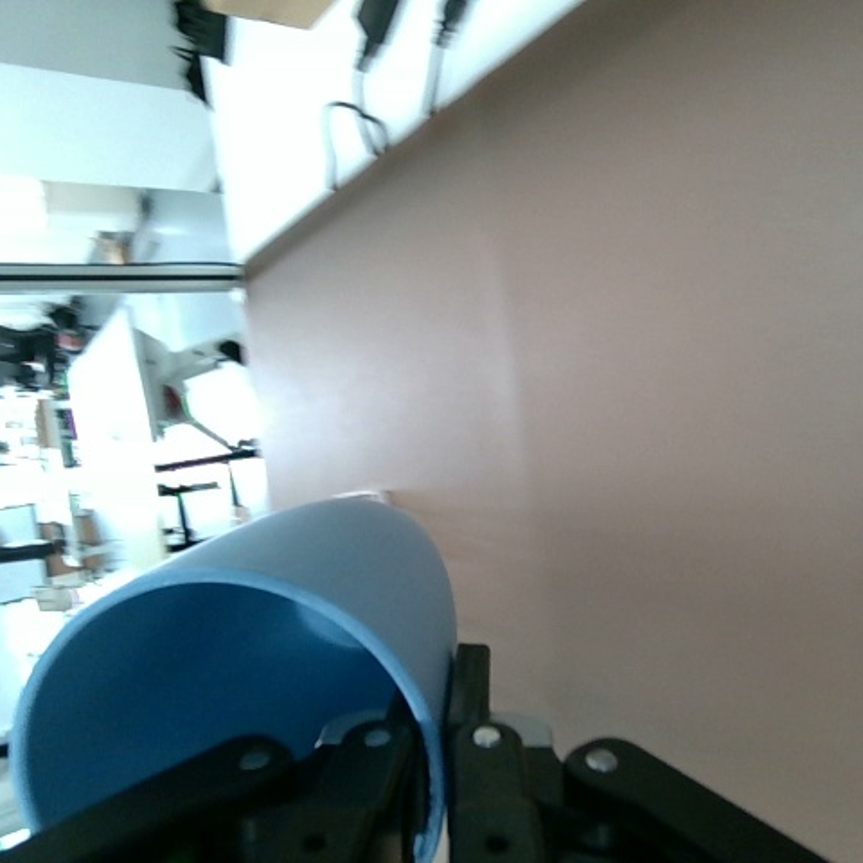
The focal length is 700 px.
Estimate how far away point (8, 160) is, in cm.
273.5
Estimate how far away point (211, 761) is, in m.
0.109
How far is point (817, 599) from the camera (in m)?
0.468
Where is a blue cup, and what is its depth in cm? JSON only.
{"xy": [284, 628], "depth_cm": 20.7}
